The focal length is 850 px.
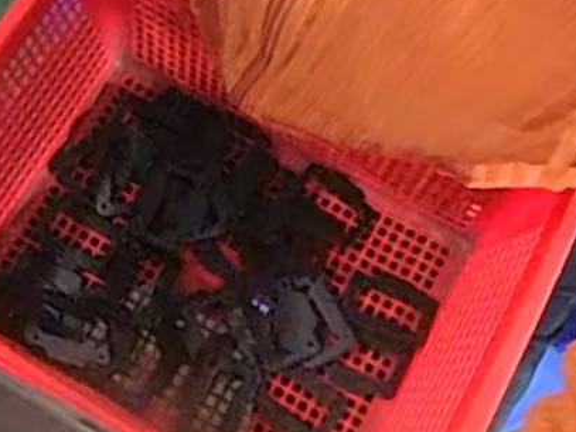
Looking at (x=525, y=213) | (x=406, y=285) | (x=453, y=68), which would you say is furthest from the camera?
(x=406, y=285)

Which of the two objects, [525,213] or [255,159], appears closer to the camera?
[525,213]

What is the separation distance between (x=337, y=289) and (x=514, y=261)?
0.104 metres

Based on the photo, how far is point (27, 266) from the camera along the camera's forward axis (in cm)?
49.3

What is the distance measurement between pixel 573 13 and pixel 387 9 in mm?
60

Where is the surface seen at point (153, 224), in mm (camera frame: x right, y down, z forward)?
(-82, 5, 509)

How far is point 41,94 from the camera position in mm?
481

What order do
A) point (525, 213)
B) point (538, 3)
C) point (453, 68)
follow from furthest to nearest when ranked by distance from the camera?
point (525, 213), point (453, 68), point (538, 3)

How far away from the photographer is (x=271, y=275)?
50.0cm

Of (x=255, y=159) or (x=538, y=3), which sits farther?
(x=255, y=159)

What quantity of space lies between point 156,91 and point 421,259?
0.641ft

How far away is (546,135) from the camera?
26.0 centimetres

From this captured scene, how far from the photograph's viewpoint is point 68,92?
0.504 m

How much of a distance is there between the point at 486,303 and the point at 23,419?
0.248m

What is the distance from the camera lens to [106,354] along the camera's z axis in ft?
1.559

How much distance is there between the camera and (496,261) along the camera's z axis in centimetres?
48.1

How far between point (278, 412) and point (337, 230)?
11.6cm

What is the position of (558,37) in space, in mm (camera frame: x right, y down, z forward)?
(71, -47, 232)

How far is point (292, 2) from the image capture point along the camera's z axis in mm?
290

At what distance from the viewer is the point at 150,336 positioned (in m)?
0.482

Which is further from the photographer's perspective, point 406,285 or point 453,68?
point 406,285

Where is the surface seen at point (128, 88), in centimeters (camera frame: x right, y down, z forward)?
(-10.2, -8.1, 53.8)

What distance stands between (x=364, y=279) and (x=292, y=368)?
7.0 cm
